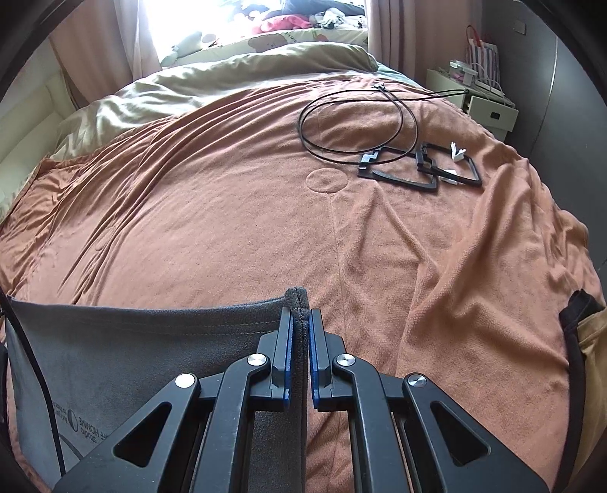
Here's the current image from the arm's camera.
Input: The spot at pixel [365, 76] vs the spot at pixel [364, 138], which is nearer the lens?
Output: the spot at pixel [364, 138]
Input: Checking: how far is the spot at pixel [253, 385] from my camera right now?
Output: 7.3 centimetres
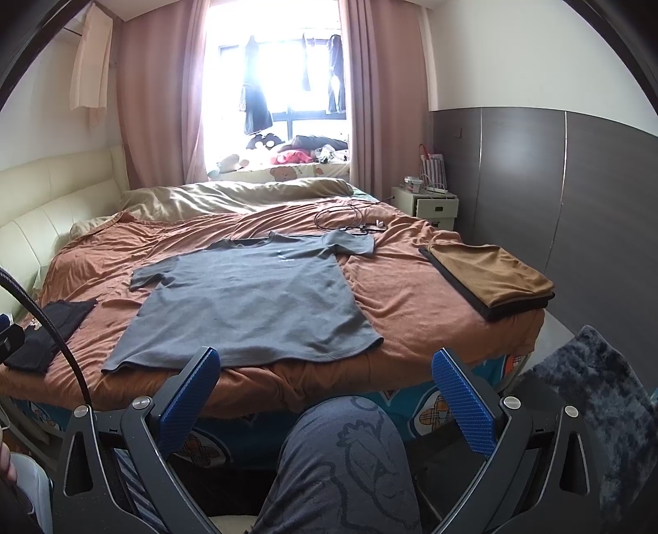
Input: The spot at pixel [149, 236] vs the spot at pixel [293, 350], which is nearer the lens?
Output: the spot at pixel [293, 350]
Input: Checking: how far is the spot at pixel [298, 109] from my camera right now?
Output: 205.8 centimetres
